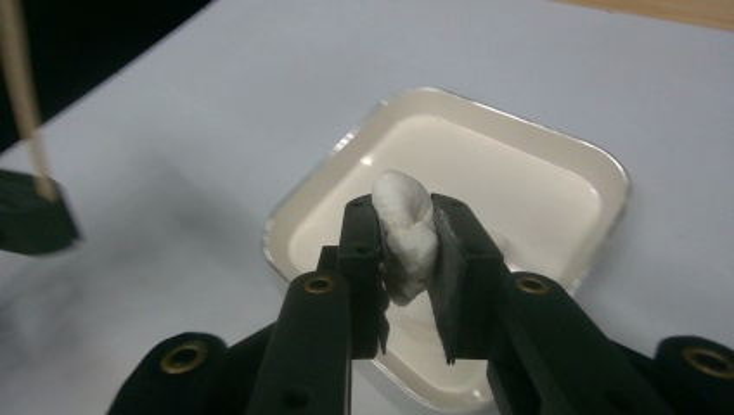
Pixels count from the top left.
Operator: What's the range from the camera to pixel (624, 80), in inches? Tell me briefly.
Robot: In this image, the depth of pixel (624, 80) is roughly 9.0 inches.
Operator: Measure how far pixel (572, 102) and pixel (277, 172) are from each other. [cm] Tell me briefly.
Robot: Taking depth into account, pixel (572, 102) and pixel (277, 172) are 19.5 centimetres apart.
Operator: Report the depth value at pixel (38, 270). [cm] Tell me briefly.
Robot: Pixel (38, 270) appears at a camera distance of 27.4 centimetres.
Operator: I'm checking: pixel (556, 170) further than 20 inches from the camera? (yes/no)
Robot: No
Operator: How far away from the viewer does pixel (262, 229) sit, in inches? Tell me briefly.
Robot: Pixel (262, 229) appears at a camera distance of 9.4 inches.
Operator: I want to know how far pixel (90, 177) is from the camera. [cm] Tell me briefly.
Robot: The camera sees pixel (90, 177) at a depth of 31.9 centimetres.
